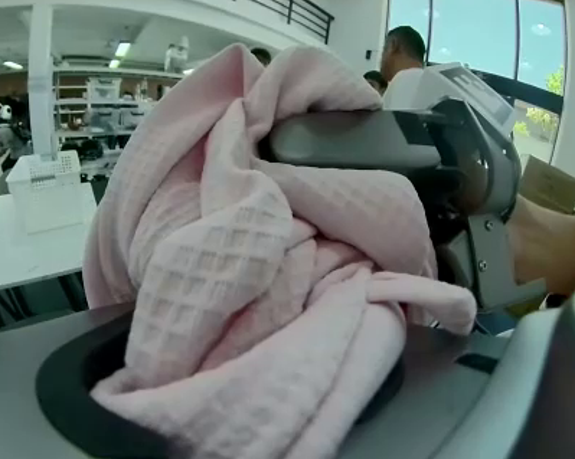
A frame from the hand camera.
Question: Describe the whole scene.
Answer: A bunched-up pink fabric with a waffle texture fills the middle of the view, draped against a grey mechanical arm or gripper. Behind it is a bright indoor workspace with a white table, shelves of items and large windows. A person with short dark hair is in the background on the right.

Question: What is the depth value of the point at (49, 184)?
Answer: approx. 0.41m

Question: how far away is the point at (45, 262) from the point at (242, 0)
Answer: approx. 4.37m

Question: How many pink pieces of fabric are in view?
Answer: One

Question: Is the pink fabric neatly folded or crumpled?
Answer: Crumpled and bunched up

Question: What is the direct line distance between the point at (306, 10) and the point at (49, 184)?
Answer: approx. 5.48m

